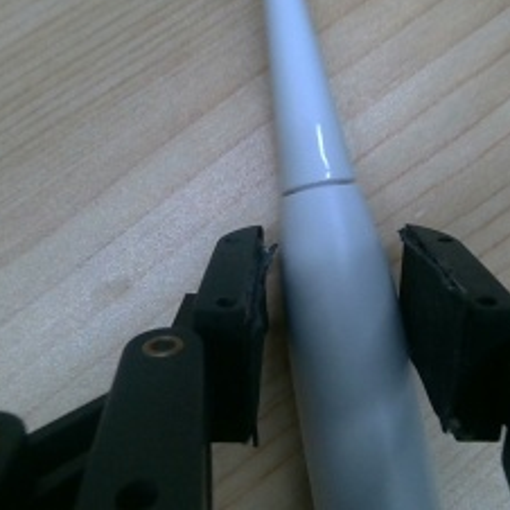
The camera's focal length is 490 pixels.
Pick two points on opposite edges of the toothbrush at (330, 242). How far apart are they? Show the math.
True size ≈ 1.8 cm
Endpoints: (280, 250), (375, 235)
Apparent size = √((375 - 280)² + (250 - 235)²) = 96 px
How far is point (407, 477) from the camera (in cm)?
8.0
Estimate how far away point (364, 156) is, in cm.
11.5
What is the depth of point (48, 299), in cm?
11.1
